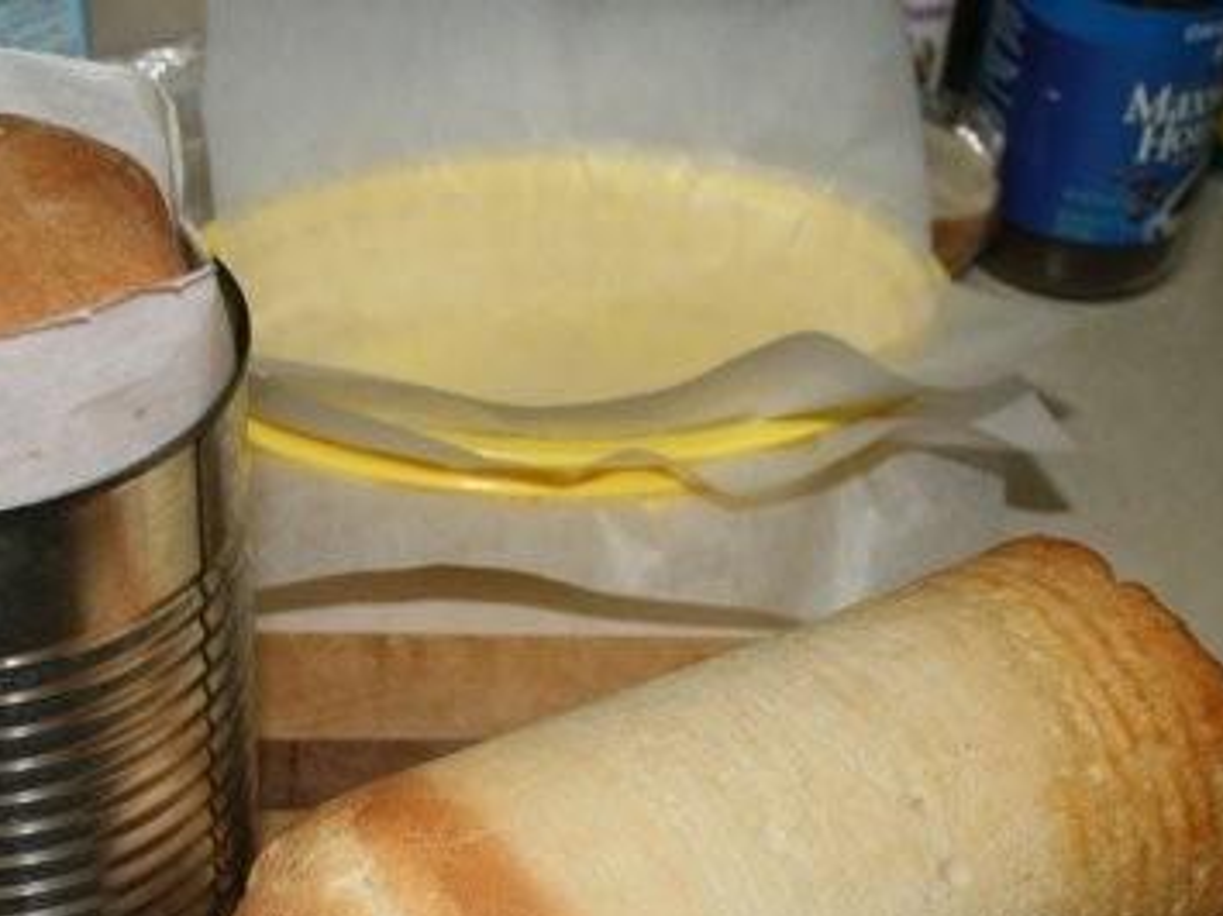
- the yellow ceramic dish located at x=549, y=459 depth estimate: 788 millimetres
- lens-to-cylindrical loaf of bread located at x=738, y=903 distance: 602 millimetres
